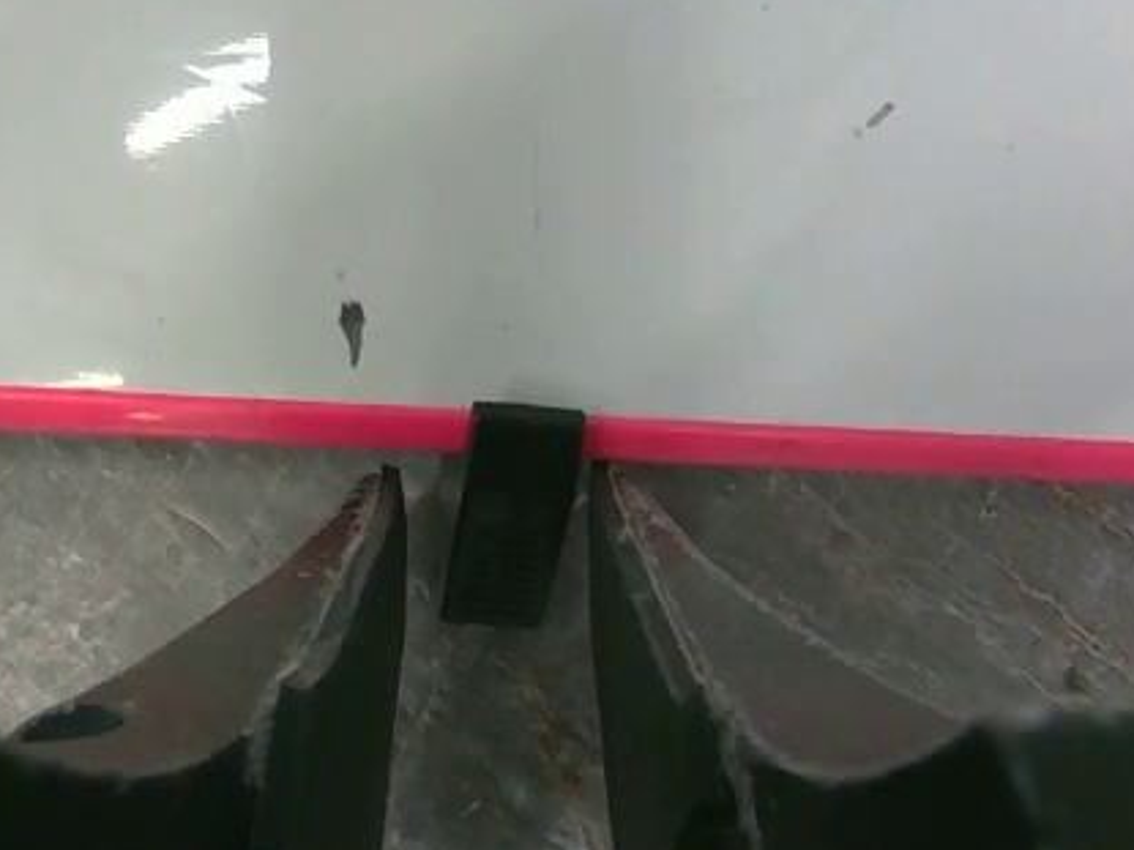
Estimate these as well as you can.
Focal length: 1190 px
Q1. distance from camera to the small black clip seen at <512, 526>, in metres? Digits only.
A1. 0.142

Q2. The small black clip seen at <512, 526> — how wide is it in reality, in metres? Digits only.
A2. 0.013

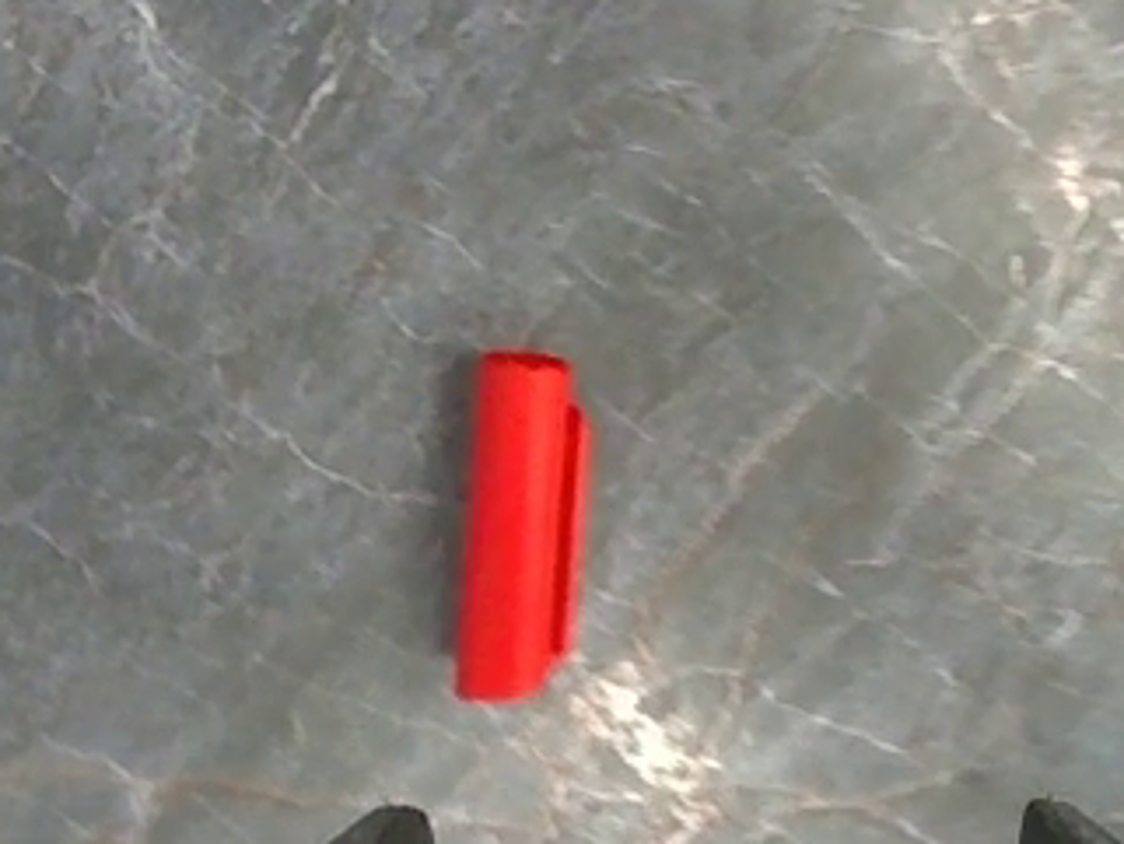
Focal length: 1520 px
Q3. distance from camera to the small cap seen at <516, 523>, in metres? Digits only.
A3. 0.182

Q4. The small cap seen at <516, 523> — how wide is it in reality, in metres? Digits only.
A4. 0.014

